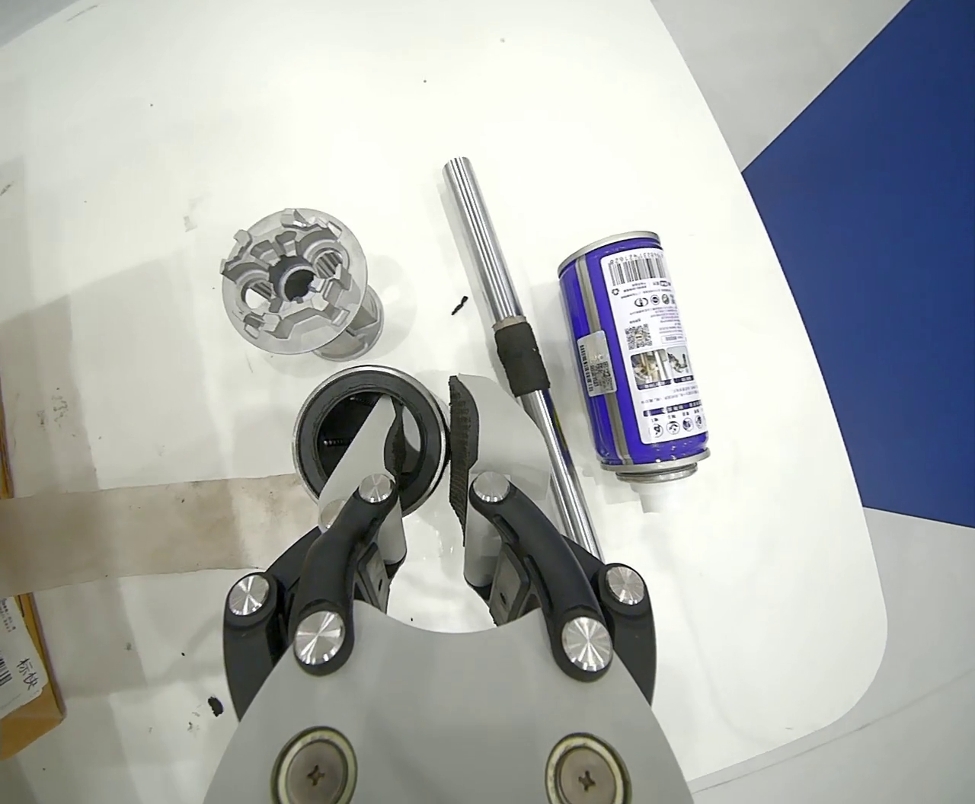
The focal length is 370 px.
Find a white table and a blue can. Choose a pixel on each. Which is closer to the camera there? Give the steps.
White table: pixel (229, 114), depth ≈ 20.4 cm
Blue can: pixel (636, 351), depth ≈ 13.6 cm
Compare the depths: 13.6 < 20.4
Answer: blue can
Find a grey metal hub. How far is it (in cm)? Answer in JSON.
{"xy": [293, 285], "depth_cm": 14.7}
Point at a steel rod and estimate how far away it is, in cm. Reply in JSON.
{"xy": [487, 259], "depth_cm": 17.3}
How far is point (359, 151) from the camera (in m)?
0.197
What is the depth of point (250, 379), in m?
0.194
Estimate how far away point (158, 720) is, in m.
0.184
